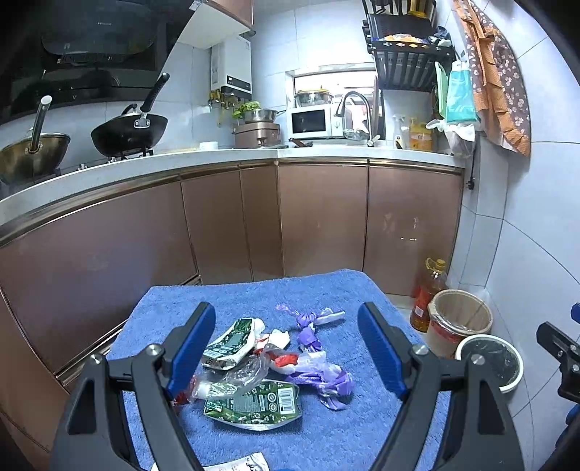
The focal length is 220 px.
- For this photo, is the red-and-white wrapper at (286,360) or the green printed packet at (253,400) closer to the camera?
- The red-and-white wrapper.
- What's the depth to the white counter at (217,155), in inches? No need to be exact.
- ~26 inches.
- What's the camera's distance to the deep blue towel at (326,431), in inches? No need to be exact.
- ~7 inches.
- Please determine how far apart the surface at (329,371) and the deep blue towel at (326,431) are. Give it in inches. No need to be exact.
- ~3 inches.
- does the camera sit more than 7 inches from the surface at (405,325)
- Yes.
- Can you see whether the surface at (371,391) or the surface at (394,311) is farther from the camera?
- The surface at (394,311).
